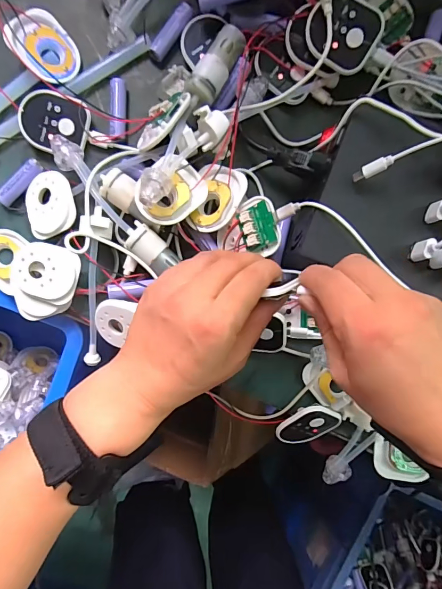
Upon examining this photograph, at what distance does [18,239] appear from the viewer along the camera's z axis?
13.70 inches

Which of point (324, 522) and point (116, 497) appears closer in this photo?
point (324, 522)

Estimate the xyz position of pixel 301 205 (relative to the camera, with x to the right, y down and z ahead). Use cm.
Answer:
(6.0, -6.6, 29.6)

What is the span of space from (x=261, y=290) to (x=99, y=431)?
0.407 feet

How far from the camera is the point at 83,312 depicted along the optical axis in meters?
0.348

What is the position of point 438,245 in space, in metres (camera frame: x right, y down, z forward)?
(0.145, -0.032, 0.264)

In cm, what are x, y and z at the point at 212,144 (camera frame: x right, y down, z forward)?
(-0.7, -12.2, 32.4)

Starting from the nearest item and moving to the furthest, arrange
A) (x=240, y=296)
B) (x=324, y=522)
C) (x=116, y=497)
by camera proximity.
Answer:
(x=240, y=296), (x=324, y=522), (x=116, y=497)

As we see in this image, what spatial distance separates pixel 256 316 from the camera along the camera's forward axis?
23.7 cm

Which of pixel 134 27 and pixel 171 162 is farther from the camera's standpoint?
pixel 134 27

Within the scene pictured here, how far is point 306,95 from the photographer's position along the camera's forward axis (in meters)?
0.361

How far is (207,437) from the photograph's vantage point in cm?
56.0

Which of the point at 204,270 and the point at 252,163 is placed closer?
the point at 204,270

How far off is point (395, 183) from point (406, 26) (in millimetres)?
174

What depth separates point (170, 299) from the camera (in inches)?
8.69

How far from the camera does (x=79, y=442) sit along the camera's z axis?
209 mm

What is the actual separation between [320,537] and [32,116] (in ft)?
2.818

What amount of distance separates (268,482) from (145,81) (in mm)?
965

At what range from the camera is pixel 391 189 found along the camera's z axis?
11.46 inches

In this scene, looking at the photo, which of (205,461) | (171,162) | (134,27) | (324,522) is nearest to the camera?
(171,162)

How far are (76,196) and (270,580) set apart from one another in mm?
614

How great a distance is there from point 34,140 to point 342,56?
26.9 centimetres

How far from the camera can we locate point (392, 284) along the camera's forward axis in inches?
7.66
